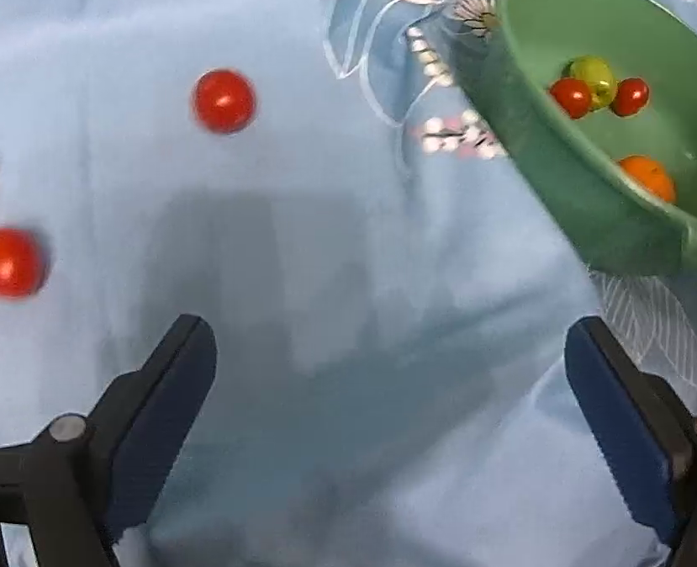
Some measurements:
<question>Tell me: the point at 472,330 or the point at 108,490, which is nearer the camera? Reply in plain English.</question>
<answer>It looks like the point at 108,490 is nearer.</answer>
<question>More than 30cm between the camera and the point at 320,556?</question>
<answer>no</answer>
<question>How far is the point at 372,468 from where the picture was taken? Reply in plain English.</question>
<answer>Around 17.5cm.</answer>
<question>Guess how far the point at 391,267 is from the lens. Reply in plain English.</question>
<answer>22.8cm.</answer>
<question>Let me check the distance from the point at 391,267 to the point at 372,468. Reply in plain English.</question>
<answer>9.1cm</answer>
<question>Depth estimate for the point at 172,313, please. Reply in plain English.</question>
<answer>Roughly 20.1cm.</answer>
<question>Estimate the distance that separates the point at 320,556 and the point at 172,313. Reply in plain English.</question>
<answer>I get 10.9cm.</answer>
